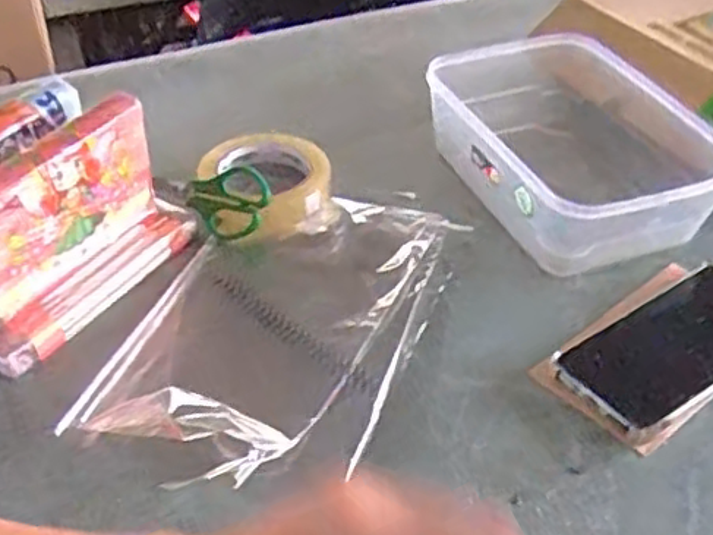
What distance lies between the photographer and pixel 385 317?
578 millimetres

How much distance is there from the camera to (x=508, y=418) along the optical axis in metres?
0.517

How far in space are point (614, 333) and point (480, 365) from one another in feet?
0.304

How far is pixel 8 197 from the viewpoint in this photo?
50.9cm

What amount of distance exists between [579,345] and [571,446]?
0.081 m

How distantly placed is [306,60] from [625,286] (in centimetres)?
44.5

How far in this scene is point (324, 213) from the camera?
2.201 ft

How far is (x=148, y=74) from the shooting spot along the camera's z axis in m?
0.871

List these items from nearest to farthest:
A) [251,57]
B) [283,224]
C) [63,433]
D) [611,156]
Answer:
1. [63,433]
2. [283,224]
3. [611,156]
4. [251,57]

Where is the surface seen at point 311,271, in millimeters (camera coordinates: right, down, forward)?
(-34, 5, 617)

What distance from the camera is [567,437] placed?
0.504 meters

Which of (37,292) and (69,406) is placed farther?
(37,292)

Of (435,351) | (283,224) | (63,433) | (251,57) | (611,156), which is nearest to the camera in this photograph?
(63,433)

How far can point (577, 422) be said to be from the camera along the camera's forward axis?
1.679 feet

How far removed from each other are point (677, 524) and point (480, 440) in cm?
11.9

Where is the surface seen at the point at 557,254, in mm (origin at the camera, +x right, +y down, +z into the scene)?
(144, -7, 604)

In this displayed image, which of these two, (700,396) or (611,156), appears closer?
(700,396)

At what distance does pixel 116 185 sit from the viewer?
59.3 cm

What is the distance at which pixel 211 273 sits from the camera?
24.30 inches

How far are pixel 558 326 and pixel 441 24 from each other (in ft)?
1.588

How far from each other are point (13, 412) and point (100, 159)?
7.10 inches

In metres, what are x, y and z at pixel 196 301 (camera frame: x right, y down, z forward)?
(-0.115, 0.026, 0.593)

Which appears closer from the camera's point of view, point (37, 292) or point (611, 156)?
point (37, 292)
